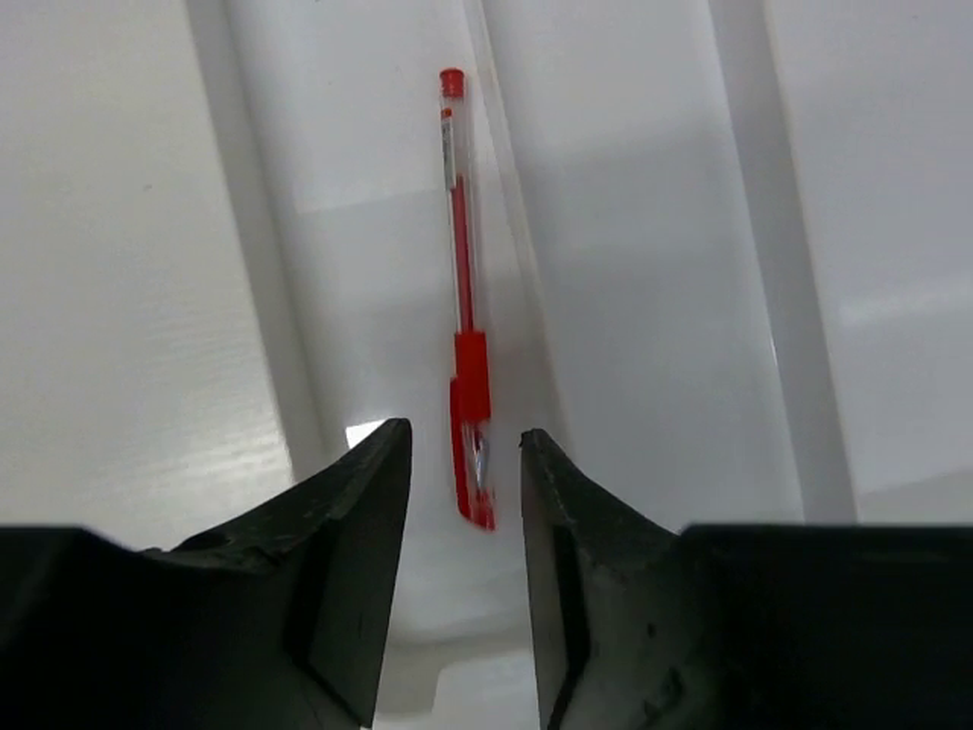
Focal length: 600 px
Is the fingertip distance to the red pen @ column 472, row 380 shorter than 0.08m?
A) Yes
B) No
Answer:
A)
